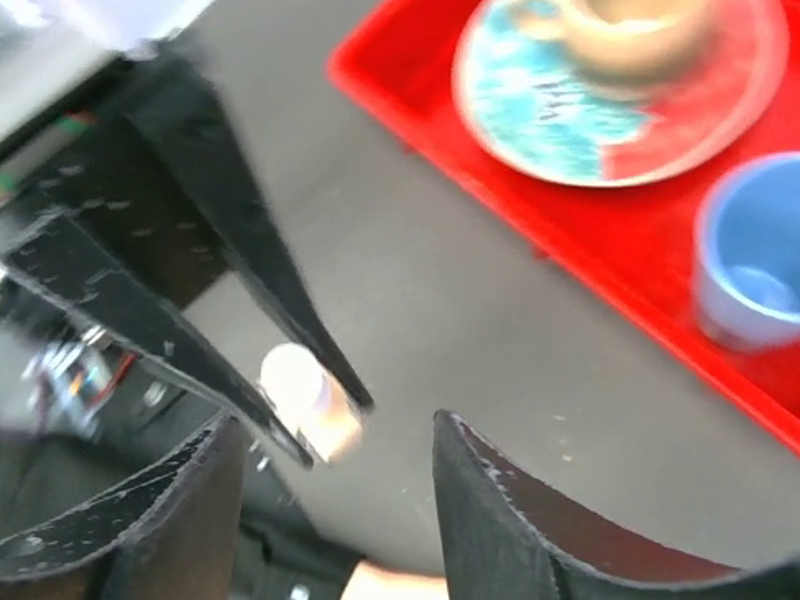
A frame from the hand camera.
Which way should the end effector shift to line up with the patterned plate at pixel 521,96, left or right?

right

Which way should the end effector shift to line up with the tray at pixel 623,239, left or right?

right

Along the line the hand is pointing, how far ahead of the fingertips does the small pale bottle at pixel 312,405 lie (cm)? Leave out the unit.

2.8

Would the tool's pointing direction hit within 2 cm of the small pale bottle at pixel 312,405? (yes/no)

no

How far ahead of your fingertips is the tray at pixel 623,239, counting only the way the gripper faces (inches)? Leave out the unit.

10.7

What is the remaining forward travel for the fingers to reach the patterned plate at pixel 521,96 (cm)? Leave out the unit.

38.8

